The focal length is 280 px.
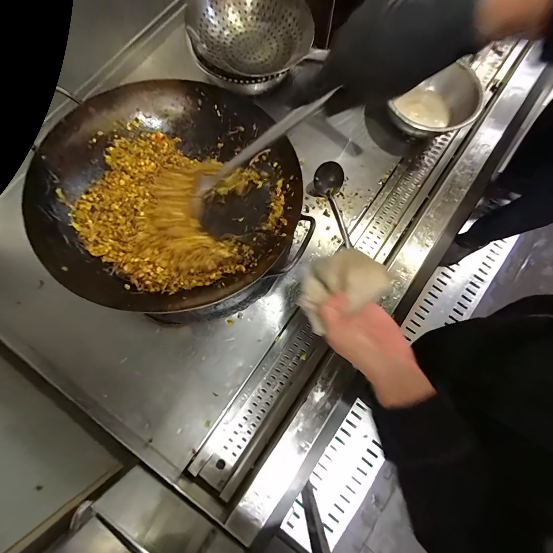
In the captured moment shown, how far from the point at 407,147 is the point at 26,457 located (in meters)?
0.910

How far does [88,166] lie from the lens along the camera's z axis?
0.463 metres

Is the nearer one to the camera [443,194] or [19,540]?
[19,540]

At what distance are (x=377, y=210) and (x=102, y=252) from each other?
55.1 cm

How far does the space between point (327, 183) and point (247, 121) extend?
208mm

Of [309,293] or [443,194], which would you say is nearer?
[309,293]

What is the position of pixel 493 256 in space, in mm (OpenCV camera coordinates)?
(1039, -95, 1325)

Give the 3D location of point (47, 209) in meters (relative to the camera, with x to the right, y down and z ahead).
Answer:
(-0.340, -0.100, 0.410)

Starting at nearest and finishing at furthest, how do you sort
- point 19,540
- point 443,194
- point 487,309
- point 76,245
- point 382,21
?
point 382,21 < point 19,540 < point 76,245 < point 443,194 < point 487,309

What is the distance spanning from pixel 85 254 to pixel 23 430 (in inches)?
11.40

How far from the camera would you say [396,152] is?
2.121 ft

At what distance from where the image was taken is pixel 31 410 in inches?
18.50

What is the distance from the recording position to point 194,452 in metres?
0.494

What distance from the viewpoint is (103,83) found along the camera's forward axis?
63.4 centimetres

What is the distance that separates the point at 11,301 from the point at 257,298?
469 mm

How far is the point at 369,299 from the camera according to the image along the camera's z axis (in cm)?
33.0

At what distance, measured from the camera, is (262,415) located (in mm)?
529

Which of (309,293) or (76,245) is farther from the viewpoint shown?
(76,245)

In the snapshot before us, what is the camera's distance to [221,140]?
0.519 metres

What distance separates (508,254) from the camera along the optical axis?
131.7 centimetres

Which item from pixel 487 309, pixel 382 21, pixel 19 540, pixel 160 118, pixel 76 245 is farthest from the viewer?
pixel 487 309

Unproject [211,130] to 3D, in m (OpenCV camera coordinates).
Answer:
(-0.121, -0.271, 0.515)

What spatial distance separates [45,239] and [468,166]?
2.593ft
